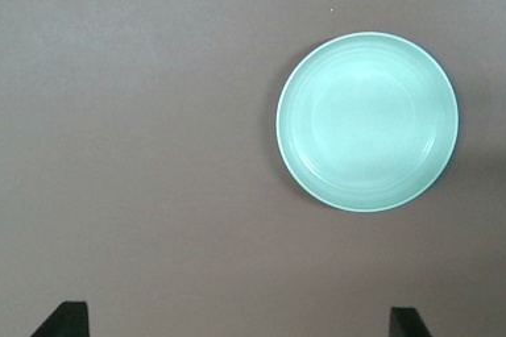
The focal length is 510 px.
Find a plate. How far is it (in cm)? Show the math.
Position in the image: (368, 107)
Opposite edges: (277, 121), (457, 121)
Apparent size = 457 − 277 = 180 px
Physical size ≈ 18.4 cm
Distance = focal length × physical size / apparent size = 510 × 18.4 / 180 = 52.1 cm
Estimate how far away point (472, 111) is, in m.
0.53
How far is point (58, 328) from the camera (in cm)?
12.6
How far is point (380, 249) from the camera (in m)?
0.56
